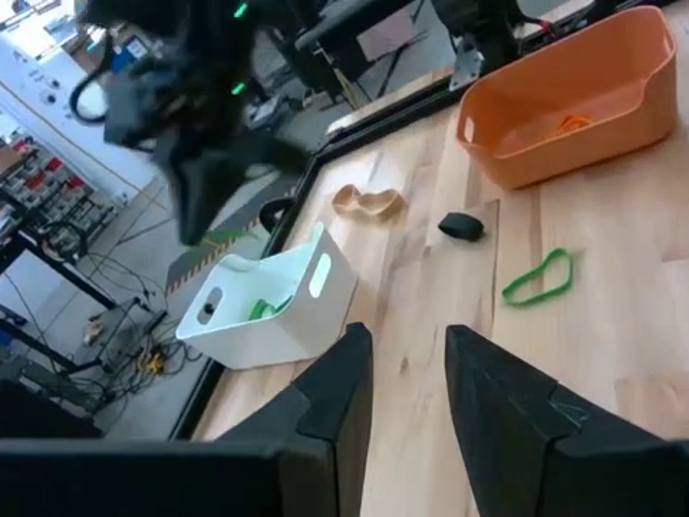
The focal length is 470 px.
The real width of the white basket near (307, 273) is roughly 21.0cm.
